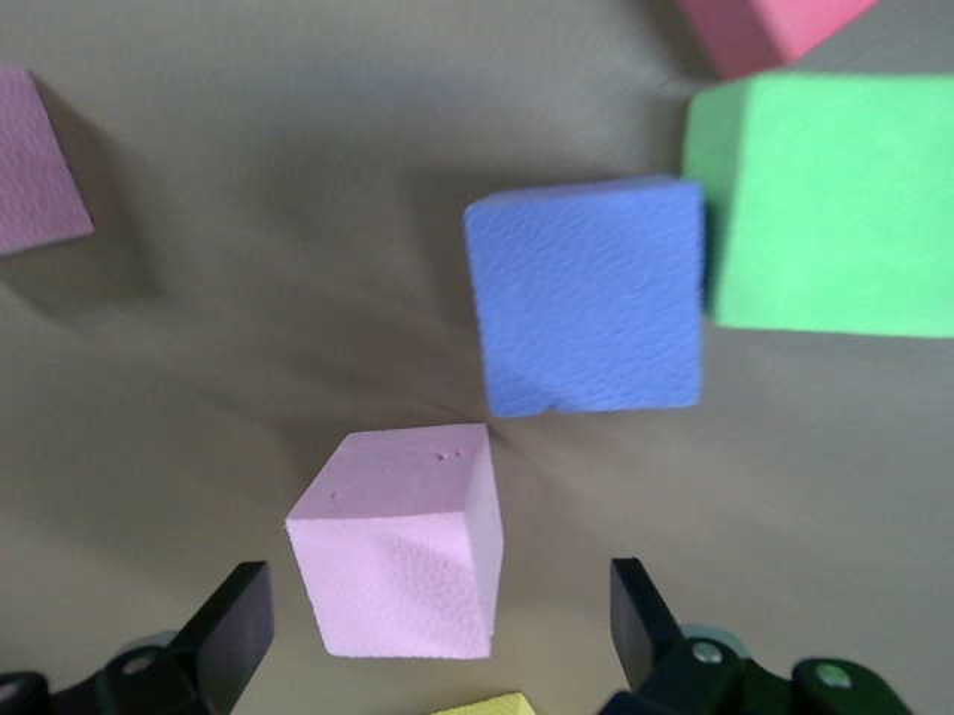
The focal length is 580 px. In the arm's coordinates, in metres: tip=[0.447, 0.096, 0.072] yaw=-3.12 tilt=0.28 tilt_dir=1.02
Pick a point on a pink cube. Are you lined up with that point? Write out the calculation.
Pink cube: pixel (400, 559)
Going straight down, the gripper lands at: (451, 539)
Error right in the image ≈ -0.016 m
Error up in the image ≈ -0.009 m
Image right, in the arm's axes = (cos(yaw), sin(yaw)) = (cos(-3.12), sin(-3.12)) = (-1.000, -0.022)
Image up, in the arm's axes = (-sin(yaw), cos(yaw)) = (0.022, -1.000)
Move = error right × image right + error up × image up = -0.016 × (-1.000, -0.022) + (-0.009) × (0.022, -1.000) = (0.016, 0.009) m
Target = tip + move = (0.447, 0.096) + (0.016, 0.009) = (0.463, 0.105) m
Length of the move = √(0.016² + 0.009²) = 0.018 m
Lined up (within 0.02 m)? 0.018 < 0.02, so yes
